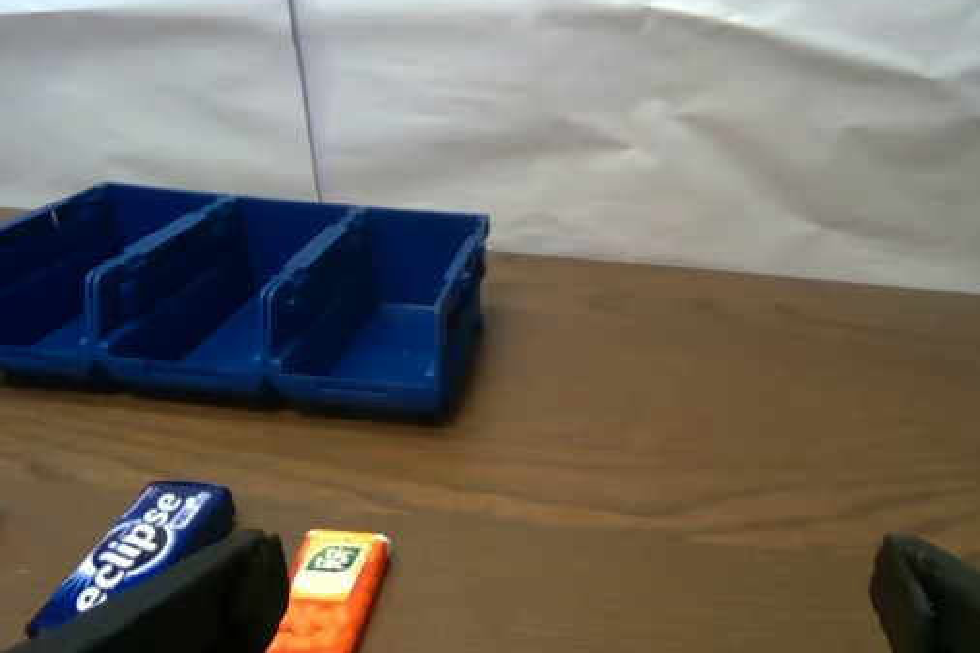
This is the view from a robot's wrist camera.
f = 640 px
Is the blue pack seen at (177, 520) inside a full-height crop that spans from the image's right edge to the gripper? no
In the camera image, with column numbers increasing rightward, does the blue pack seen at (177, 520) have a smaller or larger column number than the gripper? smaller
